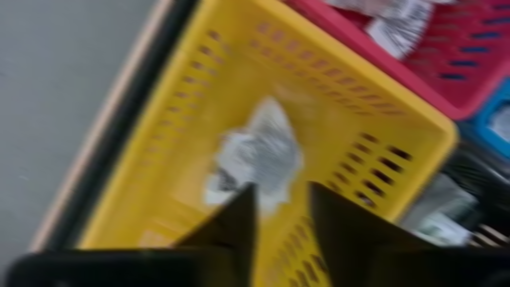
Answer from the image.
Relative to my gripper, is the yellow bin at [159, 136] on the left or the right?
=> left
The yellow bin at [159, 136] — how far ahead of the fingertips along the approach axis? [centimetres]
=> 0.9 cm
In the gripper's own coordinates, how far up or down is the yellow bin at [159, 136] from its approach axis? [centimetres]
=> up 2.1 cm
